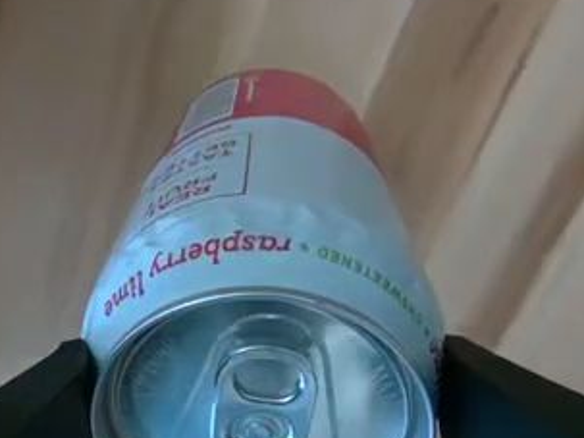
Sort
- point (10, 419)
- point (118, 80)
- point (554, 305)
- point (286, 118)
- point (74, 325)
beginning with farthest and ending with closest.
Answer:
point (554, 305)
point (74, 325)
point (118, 80)
point (286, 118)
point (10, 419)

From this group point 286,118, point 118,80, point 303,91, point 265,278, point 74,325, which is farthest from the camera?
point 74,325

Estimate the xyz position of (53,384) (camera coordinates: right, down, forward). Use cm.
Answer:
(-3.3, 2.3, 8.1)

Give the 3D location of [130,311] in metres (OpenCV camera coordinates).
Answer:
(-0.025, 0.014, 0.092)

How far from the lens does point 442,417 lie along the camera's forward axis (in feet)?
0.33

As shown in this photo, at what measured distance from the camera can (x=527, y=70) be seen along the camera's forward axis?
0.22 m

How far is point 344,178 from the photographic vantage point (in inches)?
4.55

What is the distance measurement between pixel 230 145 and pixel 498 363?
0.06 m

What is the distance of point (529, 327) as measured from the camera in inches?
10.04

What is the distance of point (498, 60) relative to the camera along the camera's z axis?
21.9 centimetres

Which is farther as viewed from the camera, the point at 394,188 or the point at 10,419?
the point at 394,188

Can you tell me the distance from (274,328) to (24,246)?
0.15 m

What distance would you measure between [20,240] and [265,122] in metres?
0.13

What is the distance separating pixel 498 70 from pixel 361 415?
15.4 cm

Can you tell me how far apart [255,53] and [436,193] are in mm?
81

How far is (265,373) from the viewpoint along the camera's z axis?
0.10m

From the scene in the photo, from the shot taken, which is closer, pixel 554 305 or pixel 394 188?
pixel 394 188

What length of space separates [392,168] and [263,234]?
13.8cm

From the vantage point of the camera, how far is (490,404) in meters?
0.09

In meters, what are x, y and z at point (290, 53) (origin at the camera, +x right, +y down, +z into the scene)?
(-0.001, -0.053, 0.208)

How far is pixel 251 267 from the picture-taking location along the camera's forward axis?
0.299ft

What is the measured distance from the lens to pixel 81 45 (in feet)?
0.65
